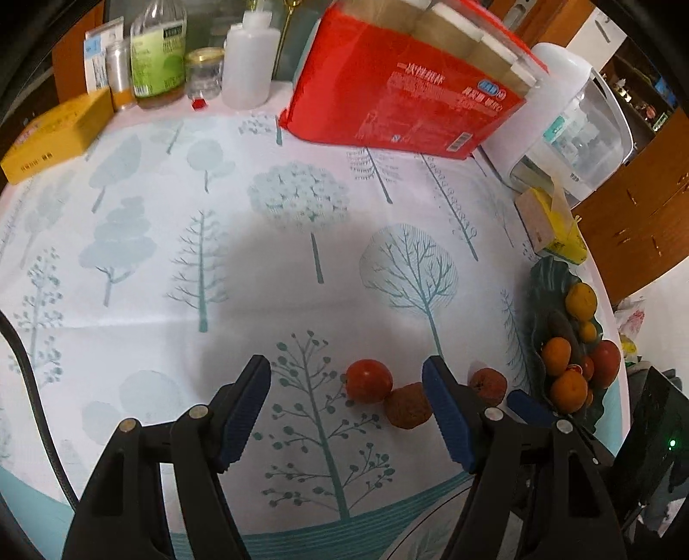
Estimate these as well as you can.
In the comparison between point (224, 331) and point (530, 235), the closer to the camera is point (224, 331).
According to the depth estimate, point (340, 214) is 215 millimetres from the camera.
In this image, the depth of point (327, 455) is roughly 138 millimetres.
